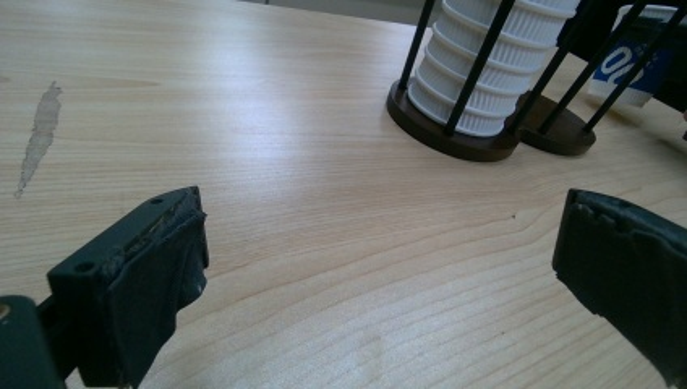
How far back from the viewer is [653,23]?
1.123 ft

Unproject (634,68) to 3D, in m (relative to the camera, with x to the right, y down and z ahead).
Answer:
(0.237, -0.103, 0.284)

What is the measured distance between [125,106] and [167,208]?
0.527ft

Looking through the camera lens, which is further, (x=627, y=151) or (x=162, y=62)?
(x=627, y=151)

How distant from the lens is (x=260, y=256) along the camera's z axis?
14.6 centimetres

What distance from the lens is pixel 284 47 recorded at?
31.7cm

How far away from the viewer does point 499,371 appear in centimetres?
13.4

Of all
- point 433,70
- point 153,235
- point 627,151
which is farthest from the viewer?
point 627,151

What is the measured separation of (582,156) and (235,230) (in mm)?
301

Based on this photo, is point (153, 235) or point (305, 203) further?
point (305, 203)

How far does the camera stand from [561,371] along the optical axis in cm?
14.0

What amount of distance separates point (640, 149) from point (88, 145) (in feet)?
1.519

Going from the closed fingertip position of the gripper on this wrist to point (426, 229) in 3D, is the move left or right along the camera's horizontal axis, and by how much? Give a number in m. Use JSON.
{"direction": "right", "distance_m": 0.034}

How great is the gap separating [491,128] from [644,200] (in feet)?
0.453

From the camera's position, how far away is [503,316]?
15.3cm

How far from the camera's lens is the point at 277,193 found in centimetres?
17.6

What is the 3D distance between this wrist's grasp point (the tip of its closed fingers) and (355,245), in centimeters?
5.2

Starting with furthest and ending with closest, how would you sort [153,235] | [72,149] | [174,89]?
[174,89]
[72,149]
[153,235]

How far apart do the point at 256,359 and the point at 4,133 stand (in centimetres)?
15.7

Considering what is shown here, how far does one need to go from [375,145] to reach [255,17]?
22.3 centimetres

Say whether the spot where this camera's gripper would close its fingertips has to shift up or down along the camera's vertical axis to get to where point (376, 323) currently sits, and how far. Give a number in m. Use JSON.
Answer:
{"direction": "down", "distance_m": 0.042}

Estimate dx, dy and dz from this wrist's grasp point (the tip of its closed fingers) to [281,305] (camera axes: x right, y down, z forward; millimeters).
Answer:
(-33, 34, 19)

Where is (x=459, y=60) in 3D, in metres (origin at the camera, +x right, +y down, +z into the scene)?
(0.075, -0.087, 0.227)

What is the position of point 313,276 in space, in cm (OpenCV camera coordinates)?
(-1.2, 3.4, 14.5)

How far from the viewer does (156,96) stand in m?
0.212

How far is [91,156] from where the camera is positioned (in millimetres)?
163

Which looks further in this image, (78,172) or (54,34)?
(54,34)
